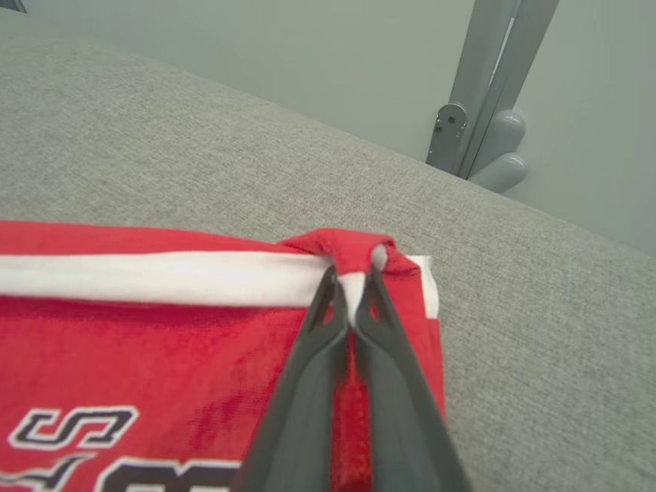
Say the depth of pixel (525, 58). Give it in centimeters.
36.2 centimeters

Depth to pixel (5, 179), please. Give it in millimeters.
158 millimeters

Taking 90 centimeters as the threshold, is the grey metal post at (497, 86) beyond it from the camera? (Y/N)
N

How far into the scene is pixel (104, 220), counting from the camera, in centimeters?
14.5 centimeters

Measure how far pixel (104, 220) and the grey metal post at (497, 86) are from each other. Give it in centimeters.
40.2 centimeters

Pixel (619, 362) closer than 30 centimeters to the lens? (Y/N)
Y

